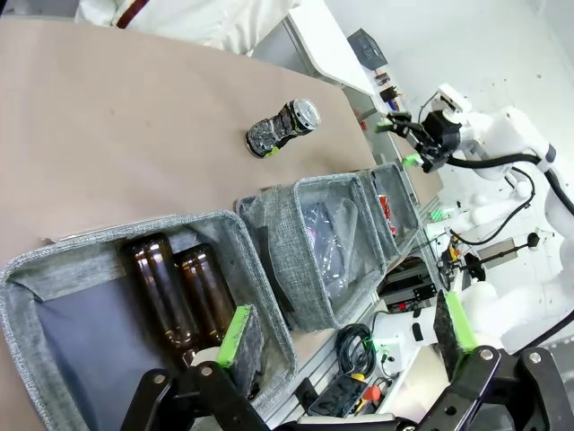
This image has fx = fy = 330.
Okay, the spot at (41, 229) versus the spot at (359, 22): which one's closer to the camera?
The spot at (41, 229)
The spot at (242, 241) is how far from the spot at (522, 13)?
Approximately 3439 mm
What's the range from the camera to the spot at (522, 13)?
Approximately 2015 mm
